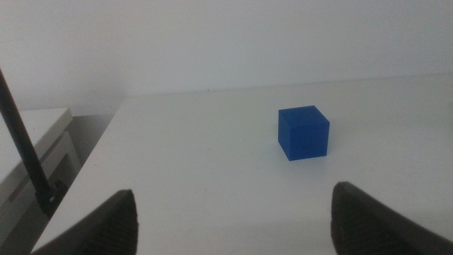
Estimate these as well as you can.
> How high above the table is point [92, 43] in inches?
Relative to the table, the height of point [92, 43] is 4.5in.
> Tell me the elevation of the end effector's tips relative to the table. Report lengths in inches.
The tool tip's height over the table is 6.4in.
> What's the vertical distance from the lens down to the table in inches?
The lens's height over the table is 9.7in.
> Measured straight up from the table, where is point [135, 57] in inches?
Point [135, 57] is 3.3in above the table.
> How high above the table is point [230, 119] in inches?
Measured up from the table, point [230, 119] is at 0.0in.
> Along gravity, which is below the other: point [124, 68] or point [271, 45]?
The one that's lower is point [124, 68].
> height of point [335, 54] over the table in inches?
Measured up from the table, point [335, 54] is at 2.3in.
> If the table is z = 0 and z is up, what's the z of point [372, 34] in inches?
Relative to the table, the height of point [372, 34] is 3.5in.
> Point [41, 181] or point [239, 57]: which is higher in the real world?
The one that's higher is point [239, 57].
